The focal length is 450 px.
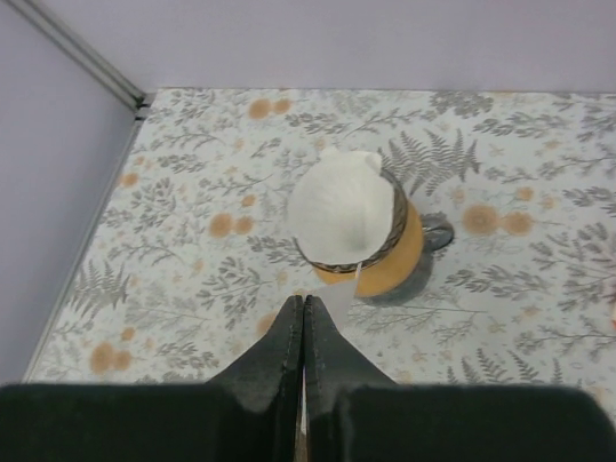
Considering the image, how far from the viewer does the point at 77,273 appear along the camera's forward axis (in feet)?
2.475

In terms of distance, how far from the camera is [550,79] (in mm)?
540

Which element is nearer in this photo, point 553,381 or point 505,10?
point 553,381

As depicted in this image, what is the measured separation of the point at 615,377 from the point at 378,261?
0.265 meters

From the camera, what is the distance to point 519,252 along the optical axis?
0.497 metres

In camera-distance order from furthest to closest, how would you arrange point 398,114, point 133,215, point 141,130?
point 141,130 → point 133,215 → point 398,114

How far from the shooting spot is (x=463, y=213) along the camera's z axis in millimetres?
537

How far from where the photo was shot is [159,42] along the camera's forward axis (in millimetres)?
706

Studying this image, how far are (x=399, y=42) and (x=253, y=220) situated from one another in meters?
0.301

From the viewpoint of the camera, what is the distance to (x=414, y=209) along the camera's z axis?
1.395 feet

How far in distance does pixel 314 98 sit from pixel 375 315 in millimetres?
348

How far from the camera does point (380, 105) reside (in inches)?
25.25

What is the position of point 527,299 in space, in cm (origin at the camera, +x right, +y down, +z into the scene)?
(23.5, 7.3, 47.5)

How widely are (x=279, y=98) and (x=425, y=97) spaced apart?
230mm

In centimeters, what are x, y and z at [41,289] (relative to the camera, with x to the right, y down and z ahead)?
(-46.6, 10.3, 77.2)

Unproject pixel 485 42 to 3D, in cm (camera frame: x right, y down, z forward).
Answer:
(20.3, -21.5, 52.0)

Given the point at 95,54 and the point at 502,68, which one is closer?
the point at 502,68

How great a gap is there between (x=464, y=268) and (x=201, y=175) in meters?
0.426

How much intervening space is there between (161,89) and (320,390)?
0.858m

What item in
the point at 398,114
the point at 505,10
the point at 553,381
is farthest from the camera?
the point at 398,114

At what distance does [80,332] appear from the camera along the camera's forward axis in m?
0.687

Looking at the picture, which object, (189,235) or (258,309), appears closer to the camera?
(258,309)

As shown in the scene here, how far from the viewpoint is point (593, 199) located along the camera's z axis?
48.9cm
